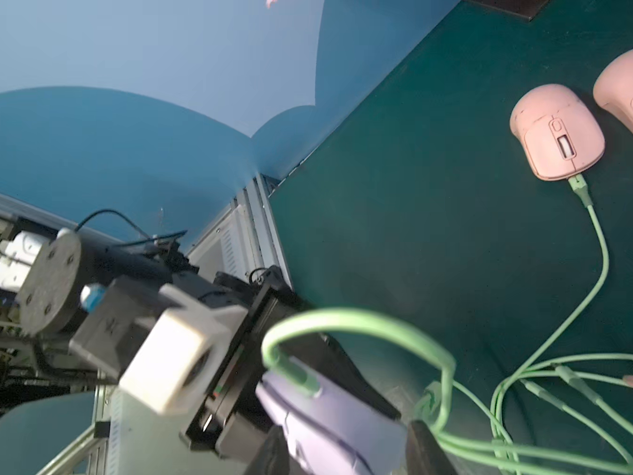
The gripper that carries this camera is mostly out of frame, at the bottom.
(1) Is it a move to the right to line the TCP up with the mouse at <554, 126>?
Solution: Yes.
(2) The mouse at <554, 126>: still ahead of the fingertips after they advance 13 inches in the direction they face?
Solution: No.
